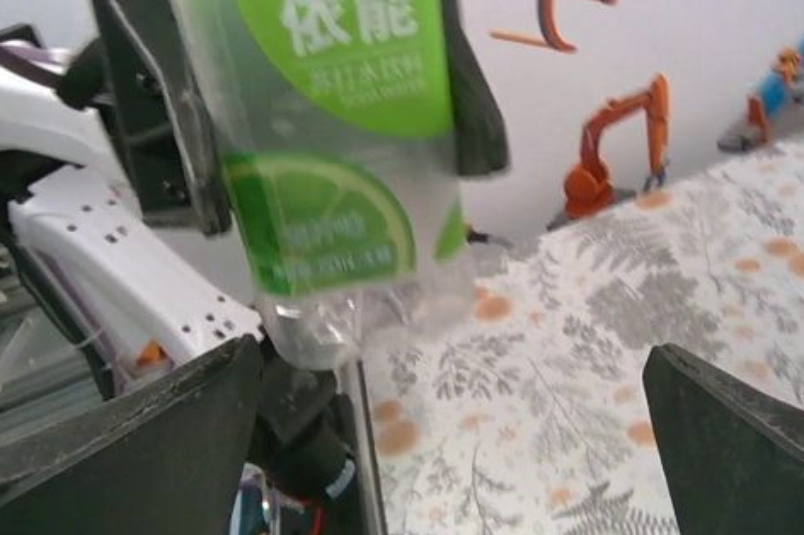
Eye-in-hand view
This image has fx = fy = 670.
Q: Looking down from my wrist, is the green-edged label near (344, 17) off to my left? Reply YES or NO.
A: YES
